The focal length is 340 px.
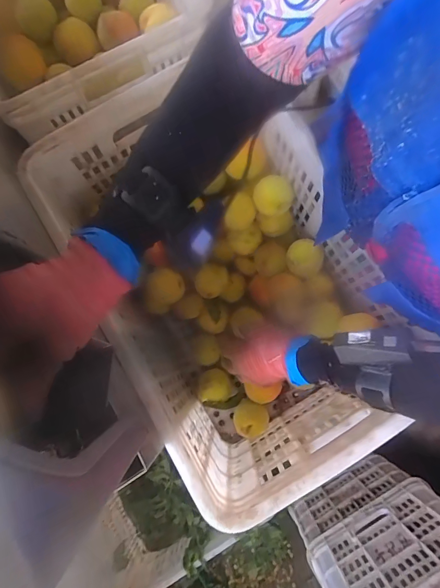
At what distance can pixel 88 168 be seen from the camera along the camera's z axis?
51.5 centimetres

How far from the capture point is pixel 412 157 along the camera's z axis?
0.20 meters

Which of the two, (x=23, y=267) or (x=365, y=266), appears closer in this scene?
(x=23, y=267)

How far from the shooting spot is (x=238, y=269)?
0.63m

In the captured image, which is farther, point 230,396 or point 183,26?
point 230,396

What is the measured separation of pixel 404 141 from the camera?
0.652 ft

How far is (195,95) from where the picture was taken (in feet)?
1.00

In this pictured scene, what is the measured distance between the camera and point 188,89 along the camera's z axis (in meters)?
0.30

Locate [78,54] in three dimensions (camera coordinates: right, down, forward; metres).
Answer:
(-0.251, -0.425, 0.602)

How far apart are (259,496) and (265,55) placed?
0.42 meters

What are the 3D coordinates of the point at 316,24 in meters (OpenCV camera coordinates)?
(0.064, -0.177, 0.223)

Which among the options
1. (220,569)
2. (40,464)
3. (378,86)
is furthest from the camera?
(220,569)

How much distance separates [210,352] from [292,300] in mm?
173

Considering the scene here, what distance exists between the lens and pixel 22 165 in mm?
429

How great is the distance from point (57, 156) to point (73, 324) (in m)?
0.31

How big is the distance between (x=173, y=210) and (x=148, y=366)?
0.724ft

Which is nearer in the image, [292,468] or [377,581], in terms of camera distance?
[292,468]

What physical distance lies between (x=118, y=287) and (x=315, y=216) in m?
0.35

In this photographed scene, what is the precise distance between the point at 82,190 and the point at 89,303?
0.35 meters

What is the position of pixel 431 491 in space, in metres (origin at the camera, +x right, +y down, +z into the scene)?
(0.495, 0.460, 0.793)

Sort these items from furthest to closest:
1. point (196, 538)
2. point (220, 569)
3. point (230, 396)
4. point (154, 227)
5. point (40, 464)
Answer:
point (220, 569)
point (196, 538)
point (230, 396)
point (154, 227)
point (40, 464)

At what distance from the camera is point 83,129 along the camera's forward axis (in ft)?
1.49

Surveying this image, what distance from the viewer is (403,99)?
0.20 m
